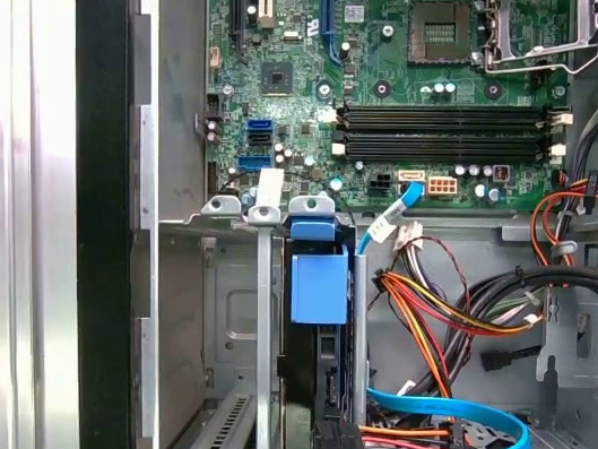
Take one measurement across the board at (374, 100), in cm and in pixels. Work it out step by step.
Physical size ≈ 23.3 cm
Opposite edges: (219, 99), (566, 102)
Size in the image = √((566 − 219)² + (102 − 99)²) = 347 px
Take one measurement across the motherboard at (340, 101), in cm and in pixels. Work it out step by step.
Physical size ≈ 24.1 cm
Opposite edges: (207, 101), (566, 101)
Size in the image = 566 − 207 = 359 px
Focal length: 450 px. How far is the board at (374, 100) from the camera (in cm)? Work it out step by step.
Depth = focal length × physical size / size in the image = 450 × 23.3 / 347 = 30.2 cm
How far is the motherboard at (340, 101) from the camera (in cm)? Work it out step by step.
Depth = focal length × physical size / size in the image = 450 × 24.1 / 359 = 30.2 cm
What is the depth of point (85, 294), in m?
0.15
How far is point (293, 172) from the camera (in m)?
0.30
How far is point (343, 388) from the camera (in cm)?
17.7
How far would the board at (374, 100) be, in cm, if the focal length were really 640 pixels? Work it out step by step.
Depth = focal length × physical size / size in the image = 640 × 23.3 / 347 = 43.0 cm
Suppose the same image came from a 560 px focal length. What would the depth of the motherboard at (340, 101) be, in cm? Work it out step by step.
Depth = focal length × physical size / size in the image = 560 × 24.1 / 359 = 37.6 cm
